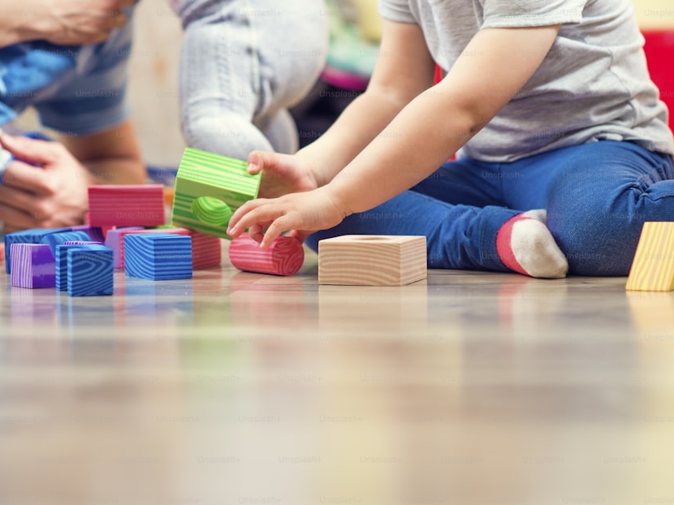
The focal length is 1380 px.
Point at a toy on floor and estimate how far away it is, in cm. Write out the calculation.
Position in the image: (373, 260)
Opposite edges: (318, 261), (426, 258)
Apparent size = √((426 − 318)² + (261 − 258)²) = 108 px
True size ≈ 9.3 cm
Distance from the camera = focal length × true size / apparent size = 1380 × 9.3 / 108 = 118.8 cm
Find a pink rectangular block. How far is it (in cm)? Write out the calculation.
Position in the image: (126, 205)
Opposite edges: (88, 206), (164, 205)
Apparent size = √((164 − 88)² + (206 − 205)²) = 76 px
True size ≈ 7.6 cm
Distance from the camera = focal length × true size / apparent size = 1380 × 7.6 / 76 = 138.0 cm
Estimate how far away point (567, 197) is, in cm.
122.2
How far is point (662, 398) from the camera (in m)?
0.839
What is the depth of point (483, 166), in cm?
140.8
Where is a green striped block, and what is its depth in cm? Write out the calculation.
Position in the image: (210, 191)
Opposite edges: (180, 226), (238, 160)
Apparent size = √((238 − 180)² + (226 − 160)²) = 88 px
True size ≈ 8.0 cm
Distance from the camera = focal length × true size / apparent size = 1380 × 8.0 / 88 = 125.5 cm
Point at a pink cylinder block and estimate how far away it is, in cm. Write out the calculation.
Position in the image: (267, 257)
Opposite edges: (229, 253), (304, 257)
Apparent size = √((304 − 229)² + (257 − 253)²) = 75 px
True size ≈ 6.9 cm
Distance from the camera = focal length × true size / apparent size = 1380 × 6.9 / 75 = 127.0 cm
